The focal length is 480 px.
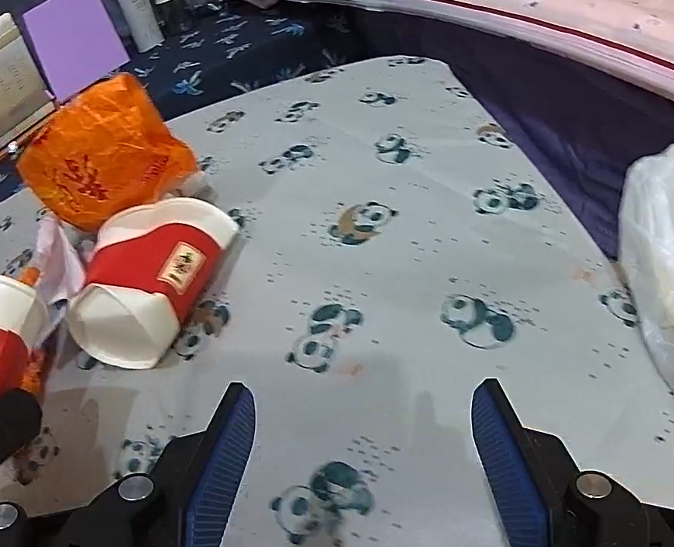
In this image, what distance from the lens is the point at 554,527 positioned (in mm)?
65

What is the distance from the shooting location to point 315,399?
7.36 inches

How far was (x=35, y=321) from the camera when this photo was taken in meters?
0.163

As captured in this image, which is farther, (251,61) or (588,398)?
(251,61)

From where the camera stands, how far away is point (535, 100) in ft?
1.861

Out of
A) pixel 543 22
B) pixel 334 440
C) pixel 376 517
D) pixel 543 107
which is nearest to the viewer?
pixel 376 517

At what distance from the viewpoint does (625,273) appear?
0.182 meters

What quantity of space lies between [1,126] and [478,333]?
2.824 ft

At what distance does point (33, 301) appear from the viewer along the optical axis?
0.161m

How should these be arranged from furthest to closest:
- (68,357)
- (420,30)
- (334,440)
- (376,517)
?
(420,30), (68,357), (334,440), (376,517)

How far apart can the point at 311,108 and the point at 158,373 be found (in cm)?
24.2

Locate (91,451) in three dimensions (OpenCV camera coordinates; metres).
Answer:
(-0.117, 0.083, 0.195)

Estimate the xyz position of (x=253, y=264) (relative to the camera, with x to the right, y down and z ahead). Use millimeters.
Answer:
(-44, -5, 253)

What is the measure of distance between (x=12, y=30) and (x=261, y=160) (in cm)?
76.6

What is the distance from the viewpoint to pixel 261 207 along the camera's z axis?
288 millimetres

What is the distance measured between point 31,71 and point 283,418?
90.4 centimetres

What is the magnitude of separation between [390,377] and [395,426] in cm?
2.2

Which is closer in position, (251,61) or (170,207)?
(170,207)

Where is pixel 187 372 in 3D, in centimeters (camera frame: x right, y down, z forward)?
(-6.9, 4.6, 21.3)

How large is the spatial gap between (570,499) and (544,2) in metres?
0.412

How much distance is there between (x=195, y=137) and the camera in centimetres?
38.5

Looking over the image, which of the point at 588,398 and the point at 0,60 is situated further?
the point at 0,60

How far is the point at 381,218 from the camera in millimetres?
254
